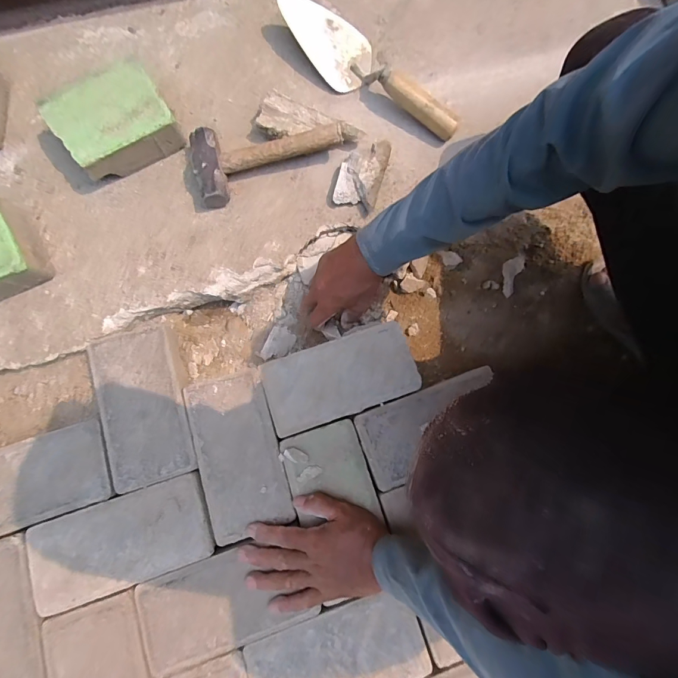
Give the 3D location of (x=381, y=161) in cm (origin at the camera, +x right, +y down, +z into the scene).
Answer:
(6.1, -25.8, 54.0)

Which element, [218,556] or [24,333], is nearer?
[218,556]

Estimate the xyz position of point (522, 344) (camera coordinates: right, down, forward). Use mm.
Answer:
(300, 8, 606)

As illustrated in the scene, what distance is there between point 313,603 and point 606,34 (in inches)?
29.24

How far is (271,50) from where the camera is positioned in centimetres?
56.4

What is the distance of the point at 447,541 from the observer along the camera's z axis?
0.164 meters

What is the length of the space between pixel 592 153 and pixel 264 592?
55.9 cm

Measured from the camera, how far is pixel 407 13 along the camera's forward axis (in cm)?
58.6

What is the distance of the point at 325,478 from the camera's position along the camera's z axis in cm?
48.7

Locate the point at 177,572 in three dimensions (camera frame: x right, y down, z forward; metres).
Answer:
(-0.199, 0.287, 0.455)

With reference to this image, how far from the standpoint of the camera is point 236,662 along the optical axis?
440 mm

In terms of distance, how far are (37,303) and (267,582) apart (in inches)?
19.02

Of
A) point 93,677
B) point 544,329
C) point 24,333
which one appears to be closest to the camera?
point 93,677

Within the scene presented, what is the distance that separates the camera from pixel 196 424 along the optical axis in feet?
1.630

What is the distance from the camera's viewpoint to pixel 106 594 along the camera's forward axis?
447mm

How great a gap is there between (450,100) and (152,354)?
58.9 centimetres

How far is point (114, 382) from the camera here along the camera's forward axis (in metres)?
0.501

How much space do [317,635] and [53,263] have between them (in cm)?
60.1

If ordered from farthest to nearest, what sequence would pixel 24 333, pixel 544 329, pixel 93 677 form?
pixel 544 329 → pixel 24 333 → pixel 93 677

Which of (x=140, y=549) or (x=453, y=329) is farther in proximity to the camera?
(x=453, y=329)

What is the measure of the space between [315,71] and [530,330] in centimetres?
52.9

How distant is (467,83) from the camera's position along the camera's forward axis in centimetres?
59.0

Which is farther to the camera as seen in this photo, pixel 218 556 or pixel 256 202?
pixel 256 202
